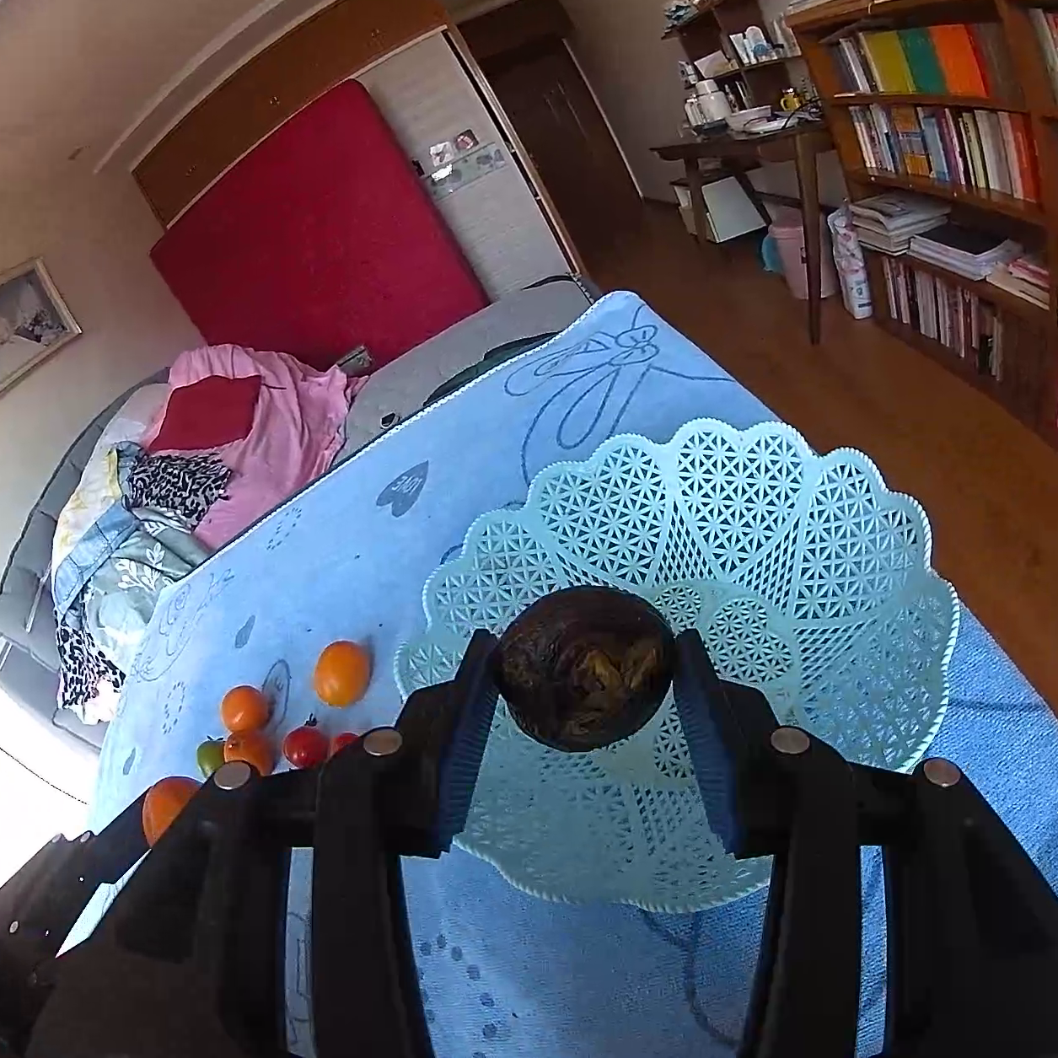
**Measured side to side, is the rough dark fruit at (x=585, y=663) larger than 3 centimetres?
[A] Yes [B] No**
A

**Which has the lower depth value, the lacy plastic basket at (x=758, y=542) or the rough dark fruit at (x=585, y=663)?
[A] the rough dark fruit [B] the lacy plastic basket**
A

